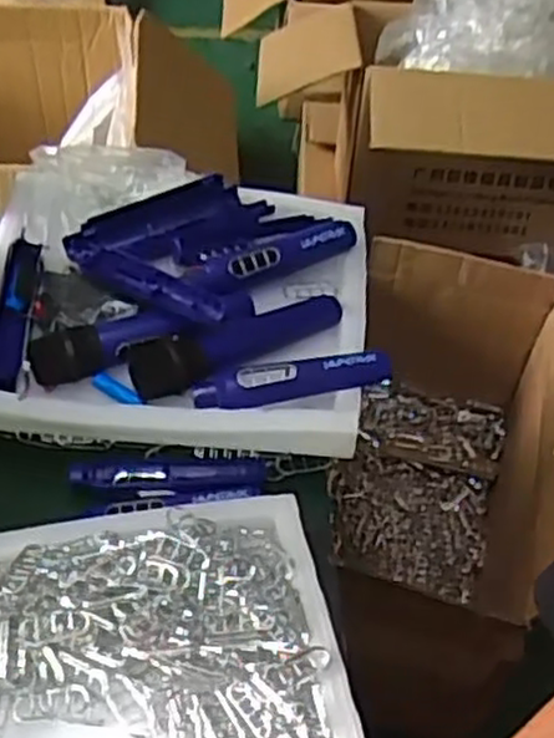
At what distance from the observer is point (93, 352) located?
0.764 meters

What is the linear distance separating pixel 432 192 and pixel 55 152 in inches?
31.30

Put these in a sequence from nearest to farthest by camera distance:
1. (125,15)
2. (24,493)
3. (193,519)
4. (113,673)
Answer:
(113,673), (193,519), (24,493), (125,15)

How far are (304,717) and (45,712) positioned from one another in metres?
0.184

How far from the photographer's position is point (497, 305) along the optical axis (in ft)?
4.116

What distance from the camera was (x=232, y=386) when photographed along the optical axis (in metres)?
0.748

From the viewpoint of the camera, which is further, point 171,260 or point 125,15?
point 125,15

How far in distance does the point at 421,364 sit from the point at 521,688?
0.486m

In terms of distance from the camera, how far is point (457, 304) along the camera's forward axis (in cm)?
126.6

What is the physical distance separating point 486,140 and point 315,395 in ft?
2.457

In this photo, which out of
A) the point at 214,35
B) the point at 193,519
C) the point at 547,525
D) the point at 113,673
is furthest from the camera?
the point at 214,35

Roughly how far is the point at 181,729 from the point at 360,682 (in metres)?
0.492

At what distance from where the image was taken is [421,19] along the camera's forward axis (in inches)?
62.58

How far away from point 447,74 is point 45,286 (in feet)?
2.848

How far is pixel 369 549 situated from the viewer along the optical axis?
124.9 cm

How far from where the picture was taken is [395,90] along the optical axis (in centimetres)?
135.4

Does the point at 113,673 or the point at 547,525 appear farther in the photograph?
the point at 547,525

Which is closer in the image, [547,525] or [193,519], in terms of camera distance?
[193,519]

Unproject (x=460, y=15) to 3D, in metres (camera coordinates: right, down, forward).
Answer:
(0.309, -0.592, 1.580)

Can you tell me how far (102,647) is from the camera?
0.632 metres

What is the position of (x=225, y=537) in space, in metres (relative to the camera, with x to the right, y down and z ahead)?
(-0.042, 0.138, 0.709)

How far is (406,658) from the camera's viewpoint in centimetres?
103.1

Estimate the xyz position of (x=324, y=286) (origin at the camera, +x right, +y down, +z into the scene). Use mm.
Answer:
(45, -76, 869)
